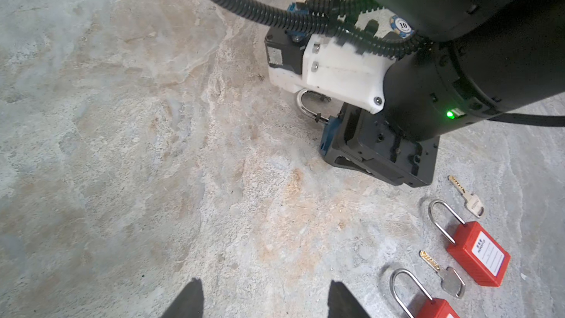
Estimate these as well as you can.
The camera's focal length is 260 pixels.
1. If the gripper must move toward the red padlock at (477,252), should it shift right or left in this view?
Right
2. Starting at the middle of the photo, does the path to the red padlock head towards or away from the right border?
Towards
